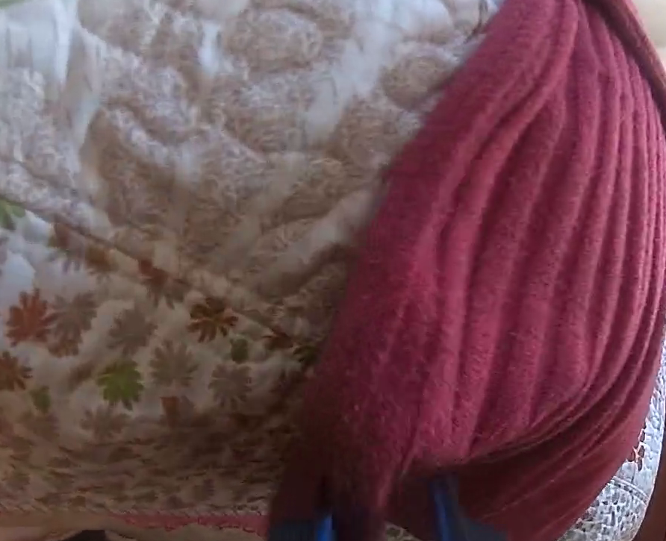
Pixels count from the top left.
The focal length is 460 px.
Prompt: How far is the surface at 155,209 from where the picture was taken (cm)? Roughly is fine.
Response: I'd say 10 cm.

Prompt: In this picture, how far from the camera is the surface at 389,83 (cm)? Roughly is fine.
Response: Roughly 12 cm from the viewpoint.

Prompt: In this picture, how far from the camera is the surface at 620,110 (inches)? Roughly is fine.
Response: Roughly 7 in from the viewpoint.

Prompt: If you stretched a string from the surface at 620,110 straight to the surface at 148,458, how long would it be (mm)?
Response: About 253 mm apart.

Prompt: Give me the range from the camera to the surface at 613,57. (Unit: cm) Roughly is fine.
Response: I'd say 19 cm.

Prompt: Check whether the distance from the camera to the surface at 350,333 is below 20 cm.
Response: Yes.

